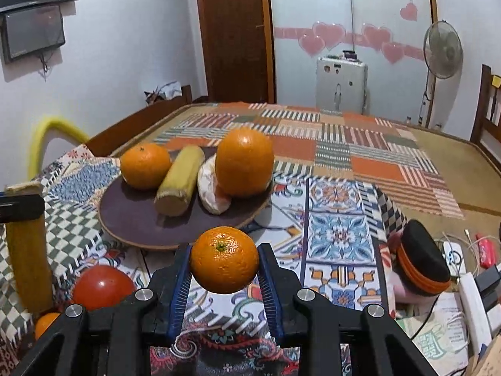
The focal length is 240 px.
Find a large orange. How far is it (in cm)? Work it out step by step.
Position in the image: (223, 256)
Opposite edges: (190, 260), (258, 260)
Span in the image = 258 - 190 = 68 px
True span: about 3.1 cm
Depth = focal length * true span / span in the image = 240 * 3.1 / 68 = 10.9 cm
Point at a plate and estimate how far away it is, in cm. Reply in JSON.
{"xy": [128, 214], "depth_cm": 24.1}
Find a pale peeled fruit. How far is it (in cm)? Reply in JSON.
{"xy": [213, 197], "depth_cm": 23.1}
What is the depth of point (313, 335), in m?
0.06
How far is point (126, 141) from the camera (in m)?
0.97
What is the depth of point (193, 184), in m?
0.24
